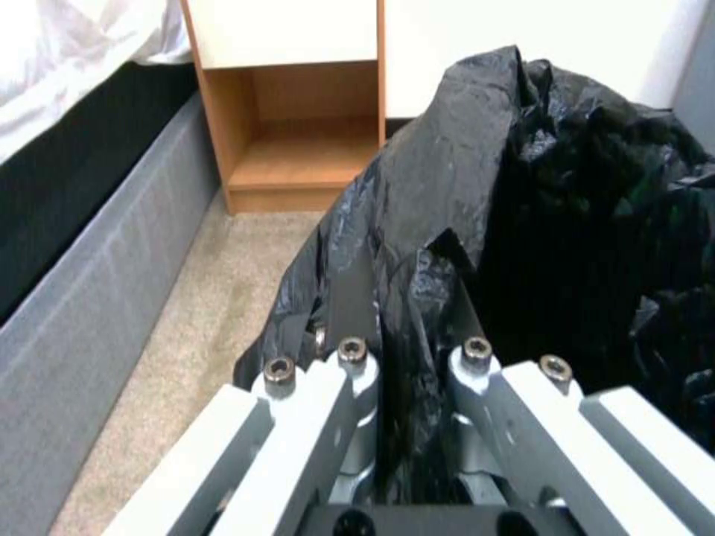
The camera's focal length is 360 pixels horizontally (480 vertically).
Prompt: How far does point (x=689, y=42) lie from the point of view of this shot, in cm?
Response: I'd say 94.7 cm.

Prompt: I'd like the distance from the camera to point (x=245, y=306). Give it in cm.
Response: Estimated at 71.1 cm.

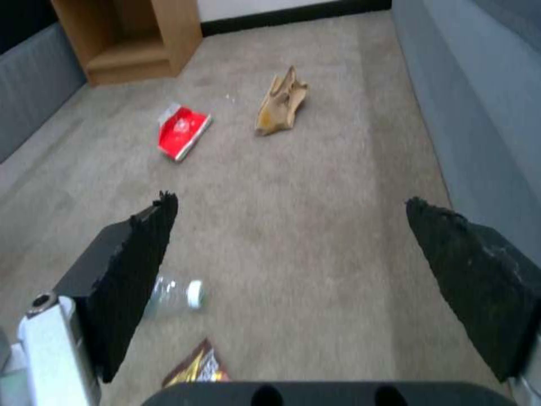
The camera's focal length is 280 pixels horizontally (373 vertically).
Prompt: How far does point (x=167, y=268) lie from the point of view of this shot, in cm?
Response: I'd say 50.5 cm.

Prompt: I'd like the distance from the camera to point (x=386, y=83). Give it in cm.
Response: Estimated at 76.2 cm.

